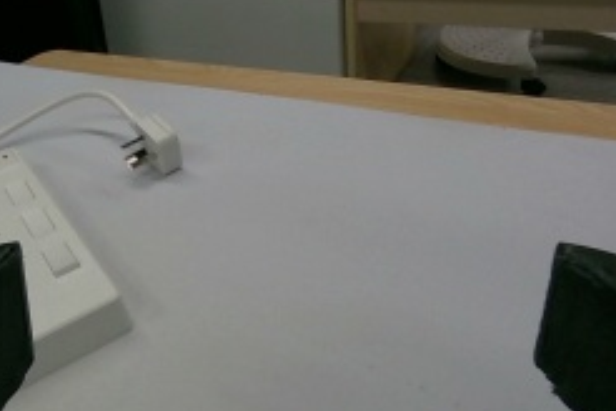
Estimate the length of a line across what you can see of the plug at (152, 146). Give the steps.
Actual size: about 3.5 cm
Opposite edges: (152, 116), (152, 166)
Apparent size = 166 - 116 = 50 px
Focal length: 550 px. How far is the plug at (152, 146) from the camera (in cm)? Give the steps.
Distance from the camera = focal length * actual size / apparent size = 550 * 3.5 / 50 = 38.5 cm
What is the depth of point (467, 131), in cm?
38.7
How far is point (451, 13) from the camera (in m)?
1.359
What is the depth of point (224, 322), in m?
0.274
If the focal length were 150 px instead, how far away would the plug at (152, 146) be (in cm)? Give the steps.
Distance from the camera = focal length * actual size / apparent size = 150 * 3.5 / 50 = 10.5 cm
